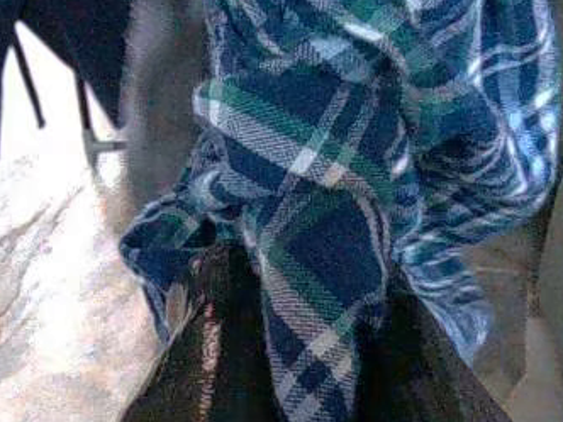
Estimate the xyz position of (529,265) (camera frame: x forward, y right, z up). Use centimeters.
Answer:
(99.6, 34.9, -7.8)

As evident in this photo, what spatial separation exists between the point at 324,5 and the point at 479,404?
0.043m

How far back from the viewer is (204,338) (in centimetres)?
6.3

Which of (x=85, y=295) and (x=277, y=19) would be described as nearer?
(x=277, y=19)

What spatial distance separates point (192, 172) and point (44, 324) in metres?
0.925

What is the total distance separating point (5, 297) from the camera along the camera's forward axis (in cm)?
98.7

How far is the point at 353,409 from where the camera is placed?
6.4 cm

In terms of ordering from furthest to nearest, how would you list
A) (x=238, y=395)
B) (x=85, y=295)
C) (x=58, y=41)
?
(x=85, y=295) → (x=58, y=41) → (x=238, y=395)

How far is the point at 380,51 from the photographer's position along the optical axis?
0.248ft

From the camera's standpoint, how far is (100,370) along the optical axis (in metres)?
0.897

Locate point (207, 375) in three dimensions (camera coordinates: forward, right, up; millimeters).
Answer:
(59, -7, -14)

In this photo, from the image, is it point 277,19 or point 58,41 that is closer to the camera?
point 277,19

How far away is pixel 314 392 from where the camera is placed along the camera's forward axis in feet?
0.204

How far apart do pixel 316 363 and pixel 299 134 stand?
24mm

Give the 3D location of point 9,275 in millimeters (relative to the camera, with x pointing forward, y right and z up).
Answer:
(1019, -417, -99)

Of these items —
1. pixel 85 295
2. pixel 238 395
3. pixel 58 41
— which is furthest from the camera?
pixel 85 295

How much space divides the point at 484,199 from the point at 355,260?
4.8 centimetres

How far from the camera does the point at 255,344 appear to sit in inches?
2.52

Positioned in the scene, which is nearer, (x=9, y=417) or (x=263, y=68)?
(x=263, y=68)

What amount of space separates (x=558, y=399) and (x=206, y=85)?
2.888 ft

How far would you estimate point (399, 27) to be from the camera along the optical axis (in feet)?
0.245

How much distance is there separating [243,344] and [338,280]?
0.036ft

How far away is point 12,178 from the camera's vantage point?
117.5cm
